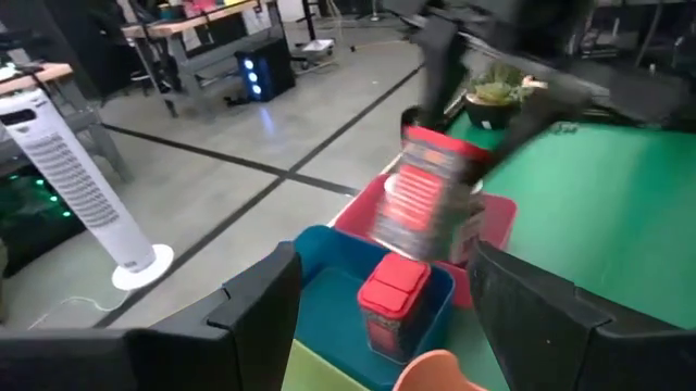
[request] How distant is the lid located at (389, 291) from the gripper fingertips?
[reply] Around 0.22 metres, I'd say.
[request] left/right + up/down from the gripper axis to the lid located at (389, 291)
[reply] Move 0.02 metres right and 0.14 metres down.
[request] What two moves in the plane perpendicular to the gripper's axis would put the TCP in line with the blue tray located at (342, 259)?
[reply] Shift 0.02 metres left and 0.17 metres down.
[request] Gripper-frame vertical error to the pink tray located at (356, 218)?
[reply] Move 0.13 metres down.
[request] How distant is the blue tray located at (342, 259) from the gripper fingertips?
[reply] Around 0.35 metres, I'd say.
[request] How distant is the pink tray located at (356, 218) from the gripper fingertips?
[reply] Around 0.35 metres, I'd say.
